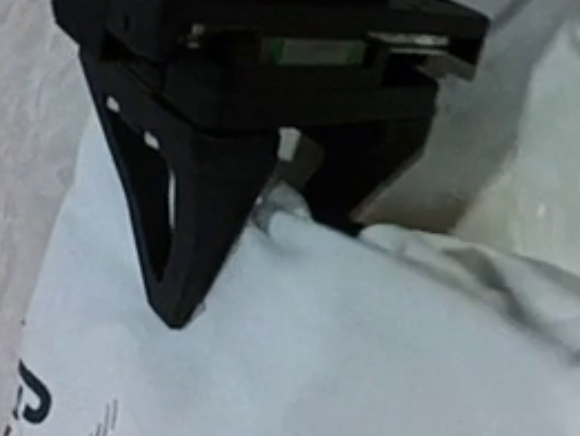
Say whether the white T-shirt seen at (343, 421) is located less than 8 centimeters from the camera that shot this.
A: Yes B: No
B
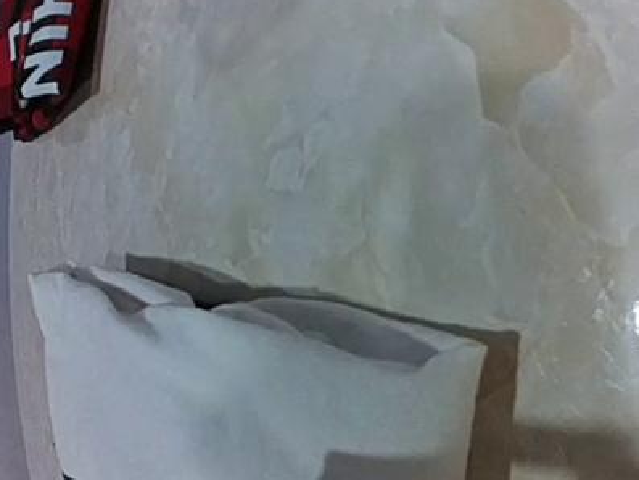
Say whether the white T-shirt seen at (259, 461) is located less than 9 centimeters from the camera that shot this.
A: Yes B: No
B
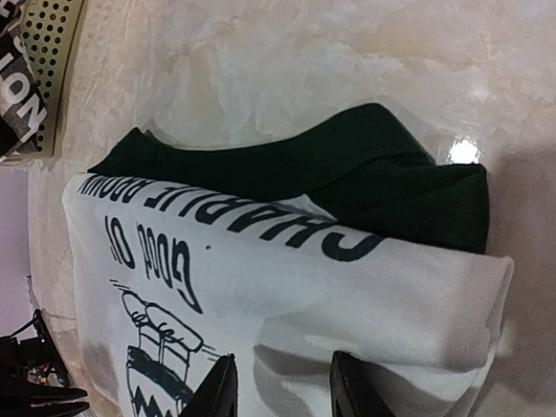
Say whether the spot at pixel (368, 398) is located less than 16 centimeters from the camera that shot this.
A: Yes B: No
A
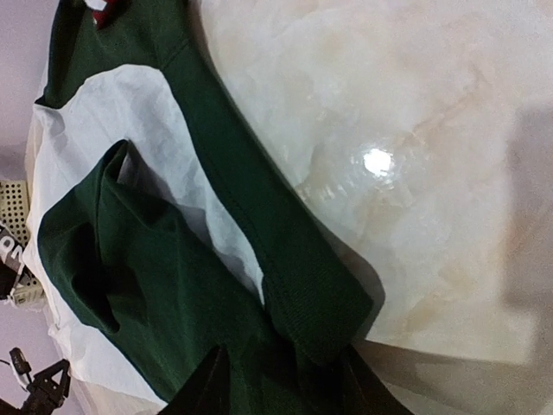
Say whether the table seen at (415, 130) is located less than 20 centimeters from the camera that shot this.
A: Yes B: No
A
